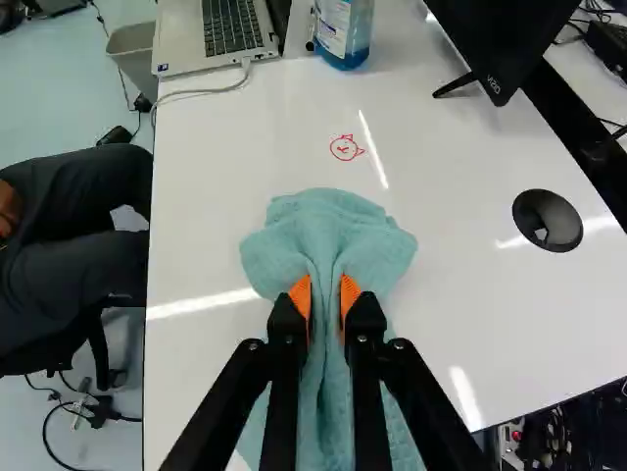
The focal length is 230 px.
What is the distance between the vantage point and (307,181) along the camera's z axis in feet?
1.058

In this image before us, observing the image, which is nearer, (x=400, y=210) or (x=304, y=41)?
(x=400, y=210)

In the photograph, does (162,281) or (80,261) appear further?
(80,261)

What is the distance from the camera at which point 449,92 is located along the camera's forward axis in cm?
38.3

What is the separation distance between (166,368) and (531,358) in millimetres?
381

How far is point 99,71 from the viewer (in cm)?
160.3

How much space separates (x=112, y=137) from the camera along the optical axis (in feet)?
4.279

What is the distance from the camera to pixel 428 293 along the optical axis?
0.266 metres

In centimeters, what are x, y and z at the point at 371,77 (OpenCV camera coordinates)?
(8.3, -28.6, 39.8)

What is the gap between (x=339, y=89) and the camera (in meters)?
0.387

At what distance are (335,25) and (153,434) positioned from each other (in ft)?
1.831

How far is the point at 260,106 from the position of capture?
0.375m

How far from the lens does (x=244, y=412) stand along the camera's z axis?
10.9 centimetres

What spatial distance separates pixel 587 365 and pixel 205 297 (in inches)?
16.52

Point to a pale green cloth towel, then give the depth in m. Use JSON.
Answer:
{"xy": [332, 231], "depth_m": 0.208}

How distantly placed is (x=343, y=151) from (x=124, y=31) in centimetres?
154.8

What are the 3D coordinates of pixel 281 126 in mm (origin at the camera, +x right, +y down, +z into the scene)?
(-63, -182, 359)

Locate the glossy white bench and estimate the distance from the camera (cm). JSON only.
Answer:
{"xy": [186, 363], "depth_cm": 24.2}

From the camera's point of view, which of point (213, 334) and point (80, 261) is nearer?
point (213, 334)
